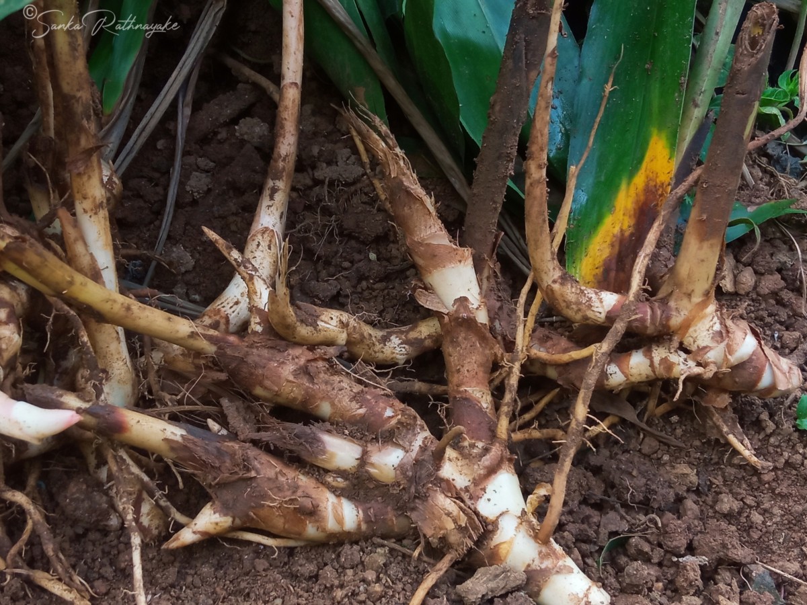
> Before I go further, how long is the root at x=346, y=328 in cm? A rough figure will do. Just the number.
8
